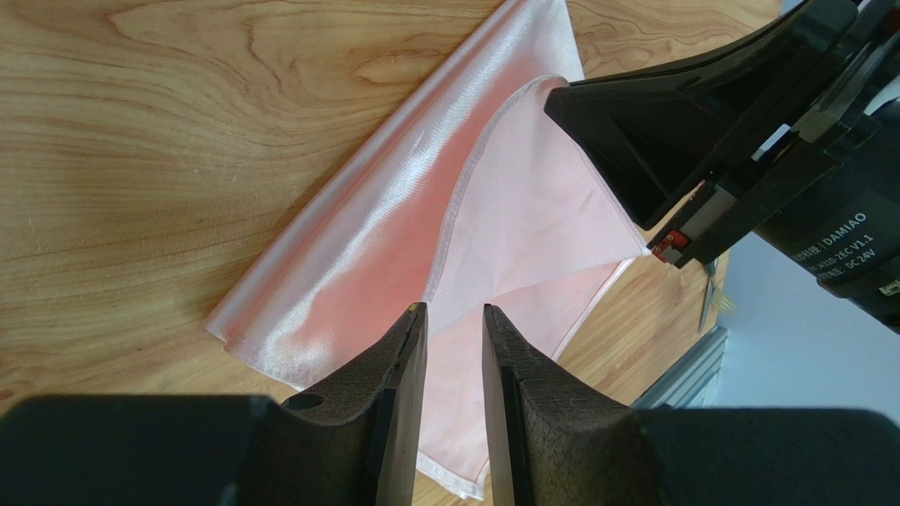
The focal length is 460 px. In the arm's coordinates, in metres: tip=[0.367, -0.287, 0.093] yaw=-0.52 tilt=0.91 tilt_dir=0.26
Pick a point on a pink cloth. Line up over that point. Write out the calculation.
Pink cloth: pixel (467, 216)
Going straight down, the gripper lands at: (335, 261)
Error right in the picture ≈ 0.085 m
Error up in the picture ≈ 0.009 m
Picture right, in the arm's axes = (cos(yaw), sin(yaw)) = (cos(-0.52), sin(-0.52)) = (0.868, -0.497)
Picture up, in the arm's axes = (-sin(yaw), cos(yaw)) = (0.497, 0.868)
Move = error right × picture right + error up × picture up = 0.085 × (0.868, -0.497) + 0.009 × (0.497, 0.868) = (0.078, -0.034) m
New position = tip + move = (0.367, -0.287) + (0.078, -0.034) = (0.445, -0.321) m
Length of the move = √(0.078² + (-0.034)²) = 0.085 m
Lined up before moving (within 0.02 m)? 0.085 ≥ 0.02, so no
